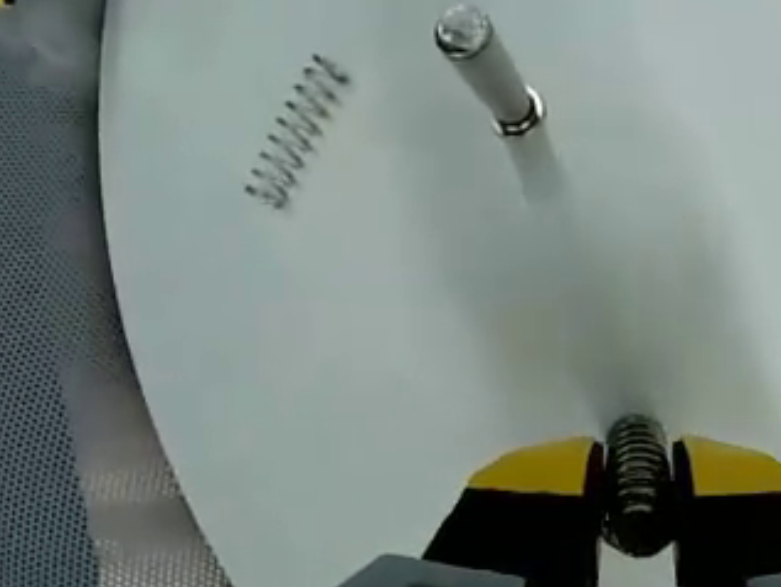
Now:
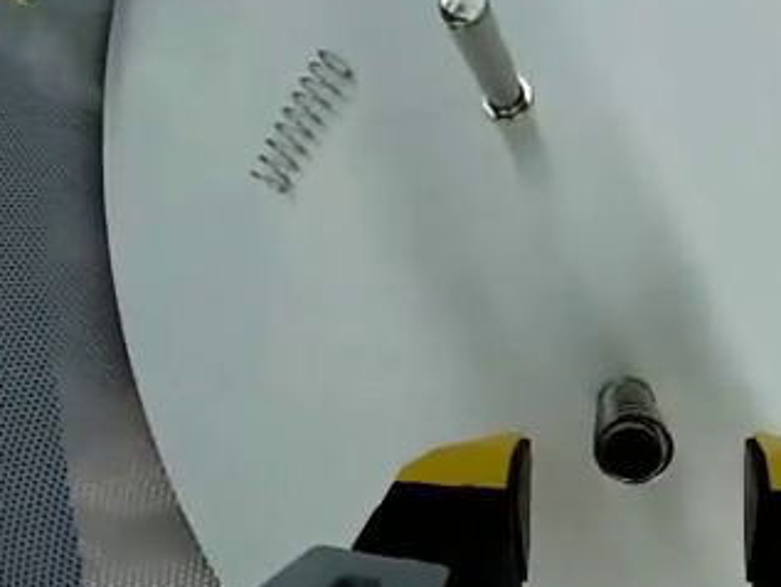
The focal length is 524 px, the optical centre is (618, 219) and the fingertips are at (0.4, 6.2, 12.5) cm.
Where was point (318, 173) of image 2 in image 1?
[316, 185]
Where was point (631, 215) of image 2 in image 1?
[651, 223]
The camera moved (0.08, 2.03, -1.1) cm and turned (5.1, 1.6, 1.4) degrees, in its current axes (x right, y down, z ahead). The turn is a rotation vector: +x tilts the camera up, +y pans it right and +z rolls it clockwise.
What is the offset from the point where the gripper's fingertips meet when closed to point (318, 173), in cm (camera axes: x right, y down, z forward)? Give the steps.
Match in image 1: (316, 185)
Lens distortion: noticeable, but triangulation still works here
Without the rotation = (316, 185) rotated by (-5.1, -1.6, -1.4) degrees = (296, 239)
Parallax in y = 239 − 173 = 66 px
Pixels from centre = 239 − 219 = 20 px
Depth = (focal length × move down − pixels from centre × move ahead) / parallax = (524 × 2.03 − 20 × (-1.1)) / 66 = (1063.72 − (-22)) / 66 = 1085.72 / 66 = 16.5 cm
Right of the camera ≈ -10.8 cm
Down from the camera ≈ -1.6 cm
From the fingertips = (right, down, depth) − fingertips = (-10.8, -1.6, 16.5) − (0.4, 6.2, 12.5) = (-11.2, -7.8, 4.0) cm
Between the fingers? no
